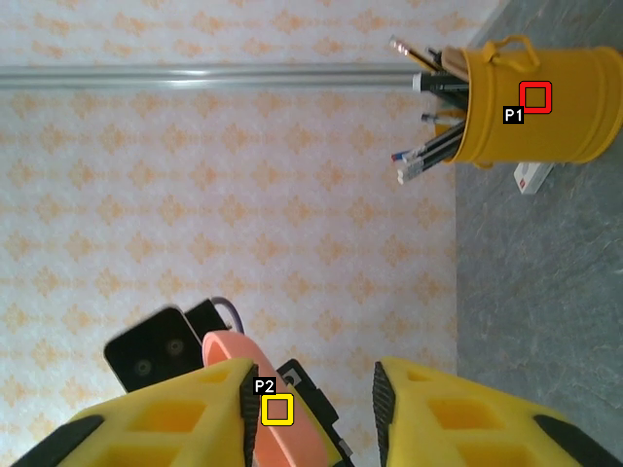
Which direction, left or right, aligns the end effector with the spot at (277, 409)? Left.
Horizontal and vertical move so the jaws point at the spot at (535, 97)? Right: 16.2 cm / up: 3.9 cm.
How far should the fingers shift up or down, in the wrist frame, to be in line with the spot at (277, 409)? Down: 1.7 cm.
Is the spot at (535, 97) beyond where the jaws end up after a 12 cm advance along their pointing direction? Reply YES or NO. YES.
